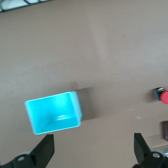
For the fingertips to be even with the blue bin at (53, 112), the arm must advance 30.7 centimeters.
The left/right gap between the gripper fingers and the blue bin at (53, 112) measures 16.6 centimeters left.
